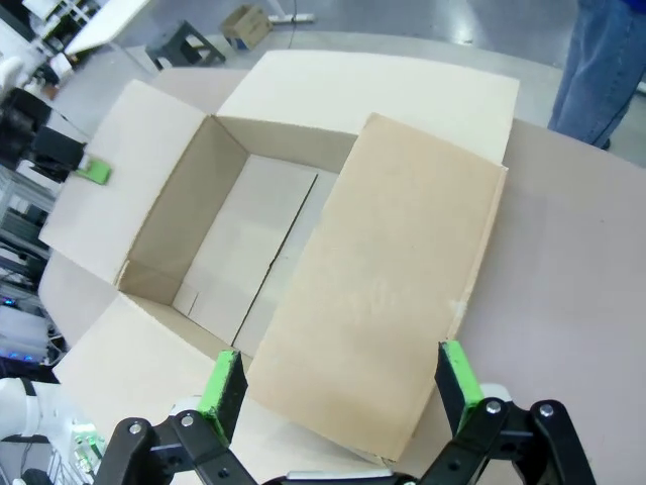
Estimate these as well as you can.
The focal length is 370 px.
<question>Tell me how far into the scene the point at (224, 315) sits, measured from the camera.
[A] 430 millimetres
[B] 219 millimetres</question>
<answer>[A] 430 millimetres</answer>
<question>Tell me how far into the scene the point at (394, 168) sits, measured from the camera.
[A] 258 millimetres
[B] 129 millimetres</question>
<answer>[A] 258 millimetres</answer>
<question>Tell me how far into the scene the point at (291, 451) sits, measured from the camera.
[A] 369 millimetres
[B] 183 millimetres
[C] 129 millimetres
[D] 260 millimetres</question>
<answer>[D] 260 millimetres</answer>
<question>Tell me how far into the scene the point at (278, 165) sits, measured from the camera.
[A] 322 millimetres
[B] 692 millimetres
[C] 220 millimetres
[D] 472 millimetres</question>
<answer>[D] 472 millimetres</answer>
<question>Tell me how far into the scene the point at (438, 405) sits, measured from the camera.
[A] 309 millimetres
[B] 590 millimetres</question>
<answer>[A] 309 millimetres</answer>
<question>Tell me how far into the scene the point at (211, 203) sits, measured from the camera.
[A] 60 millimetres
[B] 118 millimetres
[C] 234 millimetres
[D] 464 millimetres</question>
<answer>[D] 464 millimetres</answer>
